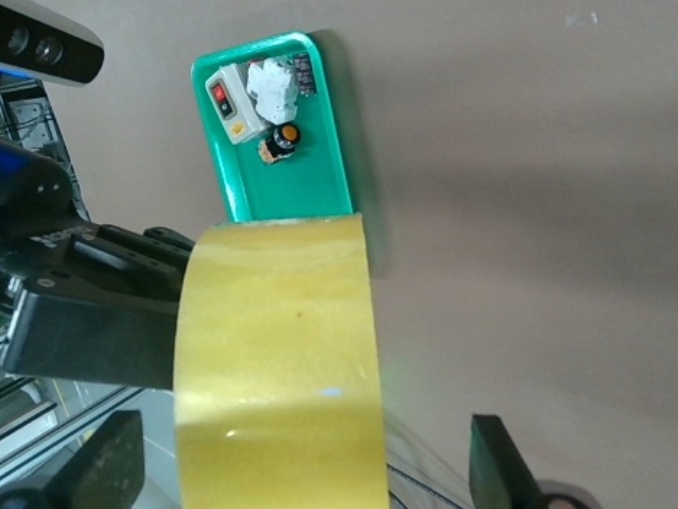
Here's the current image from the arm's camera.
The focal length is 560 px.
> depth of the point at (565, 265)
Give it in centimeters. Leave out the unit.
59.3
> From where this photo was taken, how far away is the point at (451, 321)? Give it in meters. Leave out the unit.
0.728
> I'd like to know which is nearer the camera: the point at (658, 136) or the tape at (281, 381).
tape at (281, 381)
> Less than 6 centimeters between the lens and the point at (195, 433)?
no
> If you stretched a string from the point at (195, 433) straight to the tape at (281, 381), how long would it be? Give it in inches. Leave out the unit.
1.0
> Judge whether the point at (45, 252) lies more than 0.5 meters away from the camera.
no
